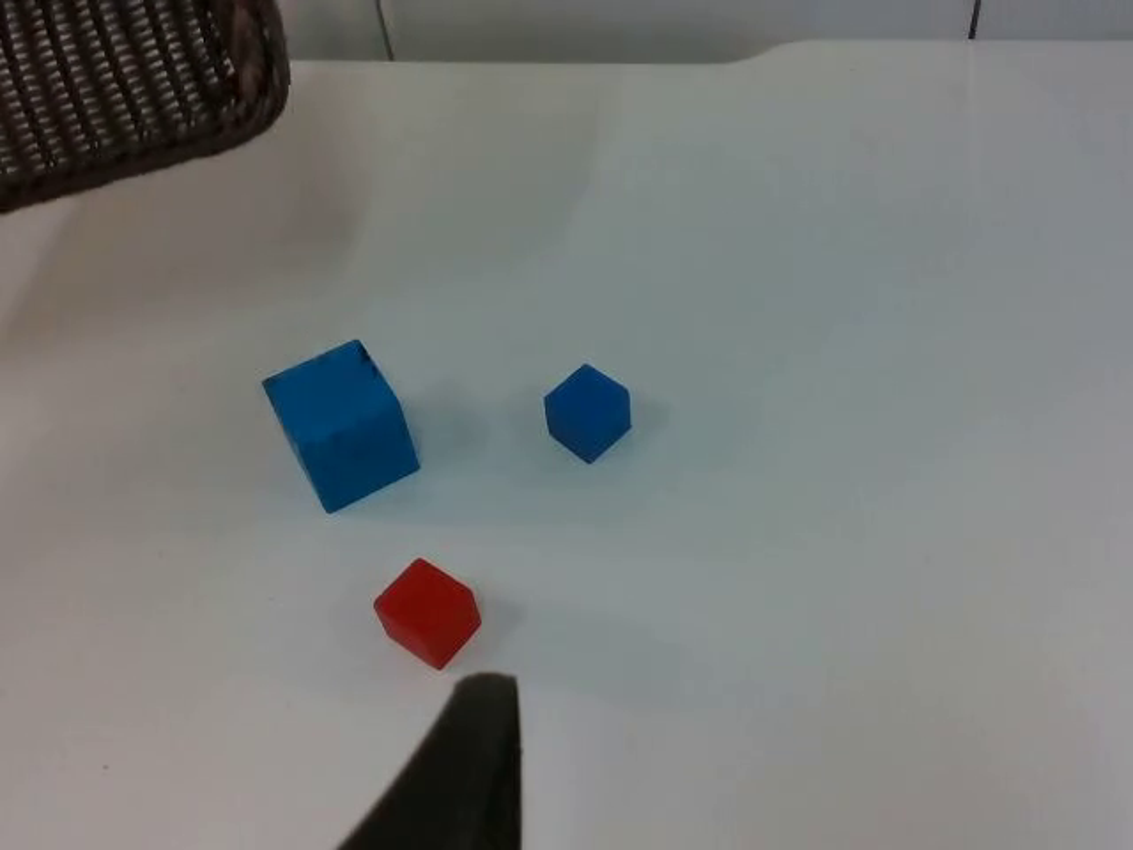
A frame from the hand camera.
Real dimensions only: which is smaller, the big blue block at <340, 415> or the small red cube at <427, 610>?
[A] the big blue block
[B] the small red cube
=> B
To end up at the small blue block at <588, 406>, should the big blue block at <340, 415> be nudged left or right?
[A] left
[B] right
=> B
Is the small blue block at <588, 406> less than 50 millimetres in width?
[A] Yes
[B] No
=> A
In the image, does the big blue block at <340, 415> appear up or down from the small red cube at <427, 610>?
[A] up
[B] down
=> A
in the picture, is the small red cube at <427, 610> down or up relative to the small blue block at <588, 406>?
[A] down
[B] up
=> A
